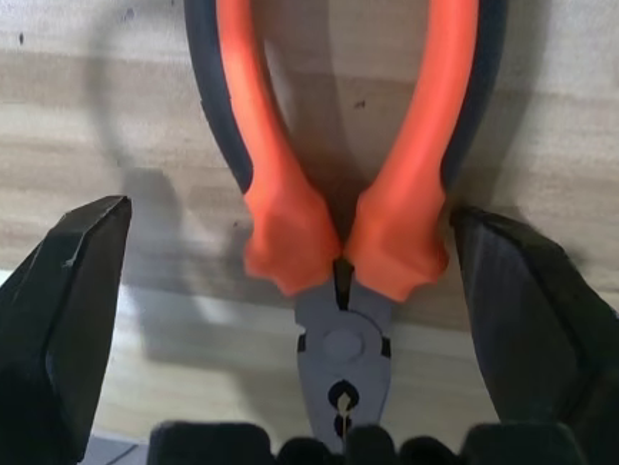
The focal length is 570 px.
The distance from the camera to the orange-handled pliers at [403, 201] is 109 mm.
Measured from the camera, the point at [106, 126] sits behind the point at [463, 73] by 22 mm.
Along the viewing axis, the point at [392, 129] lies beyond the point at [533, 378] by 22 mm.
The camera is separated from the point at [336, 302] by 123 mm.
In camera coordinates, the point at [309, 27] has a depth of 112 mm.
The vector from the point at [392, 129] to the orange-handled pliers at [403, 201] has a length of 18 mm.
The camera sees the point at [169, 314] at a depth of 140 mm.
